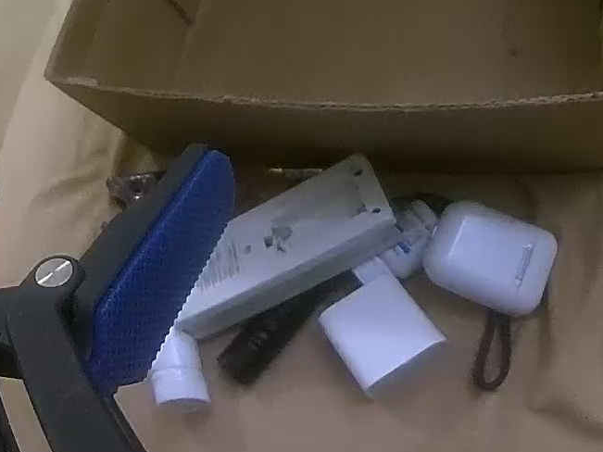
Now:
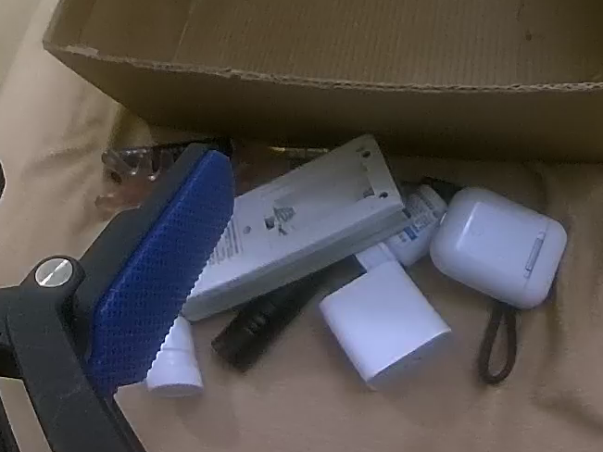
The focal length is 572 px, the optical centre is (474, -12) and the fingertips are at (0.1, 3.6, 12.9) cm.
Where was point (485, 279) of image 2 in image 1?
[478, 289]
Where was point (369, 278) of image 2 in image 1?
[365, 291]
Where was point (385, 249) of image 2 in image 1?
[380, 263]
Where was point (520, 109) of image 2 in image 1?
[504, 123]
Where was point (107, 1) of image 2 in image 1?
[106, 32]
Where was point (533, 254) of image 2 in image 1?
[523, 263]
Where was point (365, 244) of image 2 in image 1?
[360, 258]
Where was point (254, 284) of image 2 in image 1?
[255, 301]
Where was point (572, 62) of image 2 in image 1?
[556, 75]
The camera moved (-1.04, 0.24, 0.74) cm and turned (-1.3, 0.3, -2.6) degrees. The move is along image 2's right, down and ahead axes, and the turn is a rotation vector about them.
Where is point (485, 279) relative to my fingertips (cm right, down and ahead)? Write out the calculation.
In image 1: (478, 289)
Lens distortion: too large to triangulate
Depth by eye: about 21.3 cm
Right of the camera: about 0.5 cm
Down from the camera: about 11.9 cm
From the fingertips = (right, down, depth) - fingertips = (0.5, 11.9, 21.3) - (0.1, 3.6, 12.9) = (0.4, 8.3, 8.4) cm
Between the fingers? no
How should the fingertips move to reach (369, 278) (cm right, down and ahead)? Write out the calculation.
In image 1: (365, 291)
Lens distortion: too large to triangulate
Depth by eye: about 21.6 cm
Right of the camera: about -4.4 cm
Down from the camera: about 12.2 cm
From the fingertips = (right, down, depth) - fingertips = (-4.4, 12.2, 21.6) - (0.1, 3.6, 12.9) = (-4.5, 8.6, 8.7) cm
Between the fingers? no
